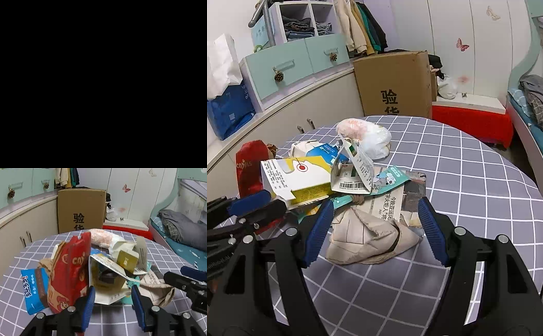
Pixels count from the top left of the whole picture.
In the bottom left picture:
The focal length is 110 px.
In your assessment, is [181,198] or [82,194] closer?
[82,194]

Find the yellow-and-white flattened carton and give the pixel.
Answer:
(106,284)

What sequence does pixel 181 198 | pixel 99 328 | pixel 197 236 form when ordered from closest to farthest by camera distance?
pixel 99 328
pixel 197 236
pixel 181 198

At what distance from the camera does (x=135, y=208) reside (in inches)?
61.55

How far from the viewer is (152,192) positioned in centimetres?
137.7

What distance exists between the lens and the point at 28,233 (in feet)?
1.79

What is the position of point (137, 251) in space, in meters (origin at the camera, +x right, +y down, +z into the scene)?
(0.065, -0.001, 0.200)

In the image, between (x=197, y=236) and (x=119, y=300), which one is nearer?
(x=119, y=300)

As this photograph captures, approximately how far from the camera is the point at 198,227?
104.7 centimetres

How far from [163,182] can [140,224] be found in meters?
0.84

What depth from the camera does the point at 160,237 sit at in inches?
50.50

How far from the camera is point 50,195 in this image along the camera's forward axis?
0.89 meters

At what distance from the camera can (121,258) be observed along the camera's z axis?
18.3cm

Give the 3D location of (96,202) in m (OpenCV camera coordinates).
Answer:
(-0.067, -0.440, 0.879)

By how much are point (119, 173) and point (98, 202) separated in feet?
2.76

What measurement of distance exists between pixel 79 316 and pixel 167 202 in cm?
193.7

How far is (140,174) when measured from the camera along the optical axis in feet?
4.02

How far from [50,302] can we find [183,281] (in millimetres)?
172
